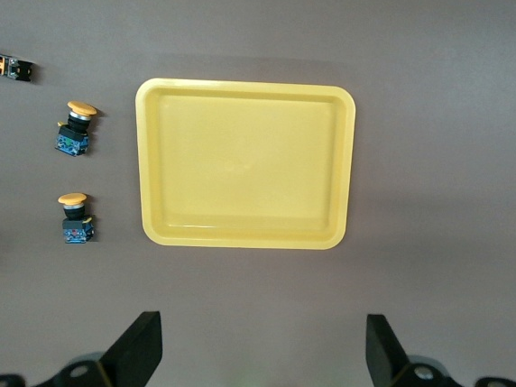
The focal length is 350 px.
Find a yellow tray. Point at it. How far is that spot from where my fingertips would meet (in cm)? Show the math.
Where the fingertips would meet: pixel (267, 321), depth ~ 16.4 cm
Yellow tray: pixel (244, 161), depth ~ 57.2 cm
Forward = object depth - fingertip depth = 57.2 - 16.4 = 40.8 cm
Right of the fingertips ~ -6.6 cm
Down from the fingertips ~ -11.4 cm
Straight-line distance = sqrt(forward**2 + right**2 + down**2) = sqrt(40.8**2 + (-6.6)**2 + (-11.4)**2) = 42.9 cm
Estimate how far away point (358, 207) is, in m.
0.60
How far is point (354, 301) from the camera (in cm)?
63.9
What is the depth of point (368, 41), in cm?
53.3
